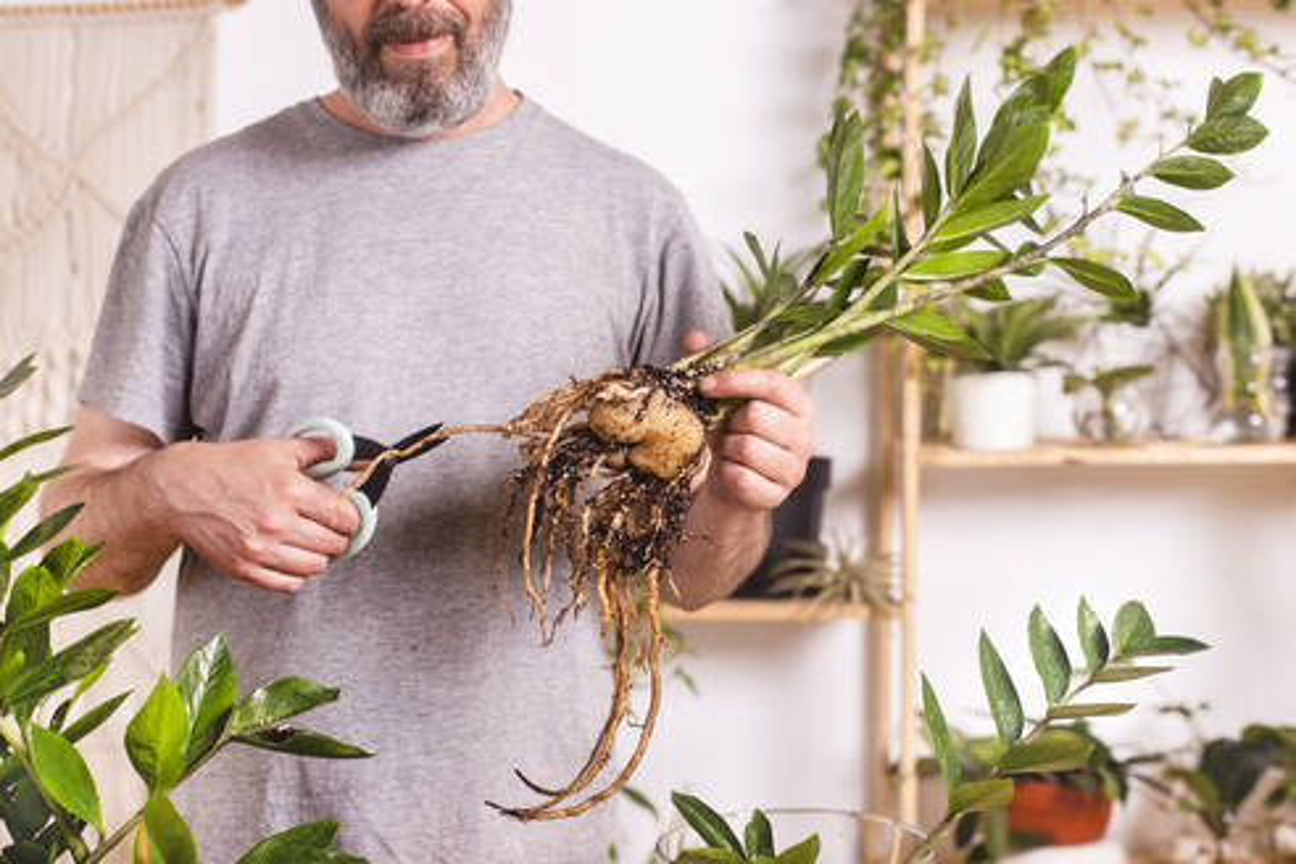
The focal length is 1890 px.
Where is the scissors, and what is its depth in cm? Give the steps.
Pixel: (364, 451)
Opposite edges: (359, 435), (372, 538)
Apparent span = sqrt((372 - 359)^2 + (538 - 435)^2) = 104 px
Real span: about 7.2 cm
Distance = focal length * real span / apparent span = 1890 * 7.2 / 104 = 130.8 cm
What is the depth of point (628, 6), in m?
2.549
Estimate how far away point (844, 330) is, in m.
1.263
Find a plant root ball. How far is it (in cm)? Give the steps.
Pixel: (649, 428)
Opposite edges: (599, 401), (696, 454)
Apparent span = sqrt((696 - 599)^2 + (454 - 401)^2) = 111 px
Real span: about 7.3 cm
Distance = focal length * real span / apparent span = 1890 * 7.3 / 111 = 124.3 cm
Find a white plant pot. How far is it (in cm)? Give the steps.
Pixel: (994, 412)
Opposite edges: (954, 422), (1033, 399)
Apparent span = sqrt((1033 - 954)^2 + (422 - 399)^2) = 82 px
Real span: about 10.0 cm
Distance = focal length * real span / apparent span = 1890 * 10.0 / 82 = 230.5 cm
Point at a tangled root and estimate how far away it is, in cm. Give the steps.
Pixel: (604, 530)
Opposite edges: (583, 810), (615, 372)
Apparent span = sqrt((615 - 583)^2 + (810 - 372)^2) = 439 px
Real span: about 29.3 cm
Distance = focal length * real span / apparent span = 1890 * 29.3 / 439 = 126.1 cm
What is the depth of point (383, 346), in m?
1.558
